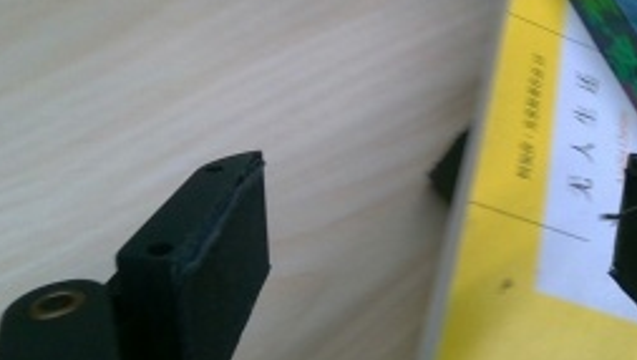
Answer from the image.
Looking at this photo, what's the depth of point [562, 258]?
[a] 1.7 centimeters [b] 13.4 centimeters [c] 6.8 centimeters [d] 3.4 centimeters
b
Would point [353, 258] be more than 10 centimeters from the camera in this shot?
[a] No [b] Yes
b
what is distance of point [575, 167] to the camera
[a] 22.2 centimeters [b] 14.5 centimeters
b
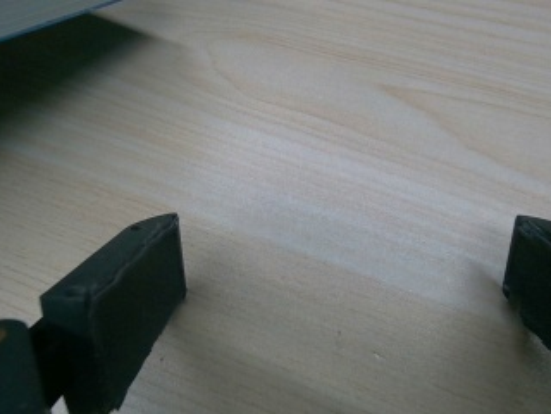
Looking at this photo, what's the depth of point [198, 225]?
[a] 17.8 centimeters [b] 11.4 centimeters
b
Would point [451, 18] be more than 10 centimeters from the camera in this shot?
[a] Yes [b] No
a
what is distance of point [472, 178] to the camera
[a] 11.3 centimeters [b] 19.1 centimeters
a
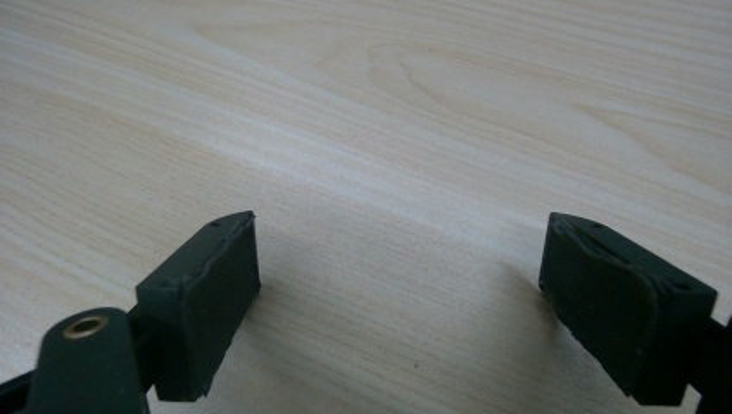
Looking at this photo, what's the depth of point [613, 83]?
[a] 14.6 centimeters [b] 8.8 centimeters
a
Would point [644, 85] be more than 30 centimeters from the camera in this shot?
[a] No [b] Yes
a
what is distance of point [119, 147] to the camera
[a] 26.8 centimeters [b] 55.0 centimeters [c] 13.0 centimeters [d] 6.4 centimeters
c
